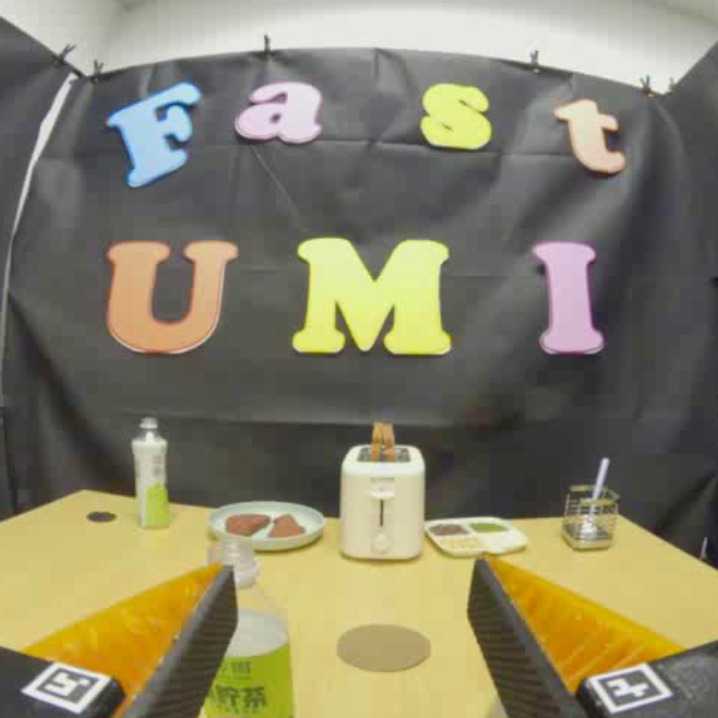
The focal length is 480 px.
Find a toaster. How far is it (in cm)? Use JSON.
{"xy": [383, 503], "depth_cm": 64.6}
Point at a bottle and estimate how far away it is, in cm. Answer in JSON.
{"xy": [252, 668], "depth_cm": 20.1}
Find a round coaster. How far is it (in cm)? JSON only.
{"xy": [383, 647], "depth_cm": 39.8}
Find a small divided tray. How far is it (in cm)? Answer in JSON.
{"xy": [479, 536], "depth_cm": 70.4}
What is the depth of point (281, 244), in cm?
96.6
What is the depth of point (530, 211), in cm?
96.3
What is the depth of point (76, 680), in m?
0.062
